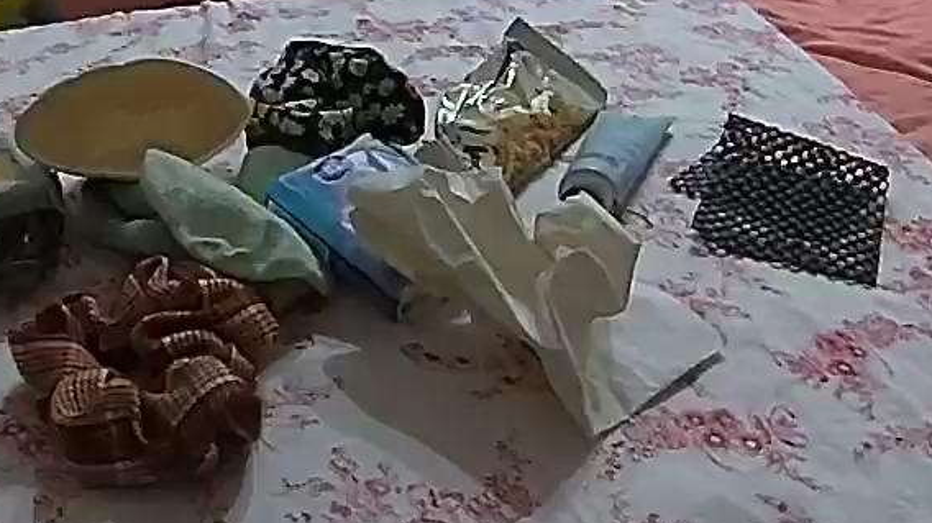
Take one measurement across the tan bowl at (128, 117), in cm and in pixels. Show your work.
Actual size ≈ 9.3 cm
Opposite edges: (17, 141), (246, 99)
Size in pixels = √((246 - 17)² + (141 - 99)²) = 233 px
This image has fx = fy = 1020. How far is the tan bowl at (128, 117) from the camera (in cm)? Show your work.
Depth = focal length · actual size / size in pixels = 1020 · 9.3 / 233 = 40.7 cm
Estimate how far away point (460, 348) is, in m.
0.336
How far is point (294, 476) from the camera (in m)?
0.289
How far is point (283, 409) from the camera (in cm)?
31.5
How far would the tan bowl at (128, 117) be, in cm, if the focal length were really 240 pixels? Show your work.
Depth = focal length · actual size / size in pixels = 240 · 9.3 / 233 = 9.6 cm
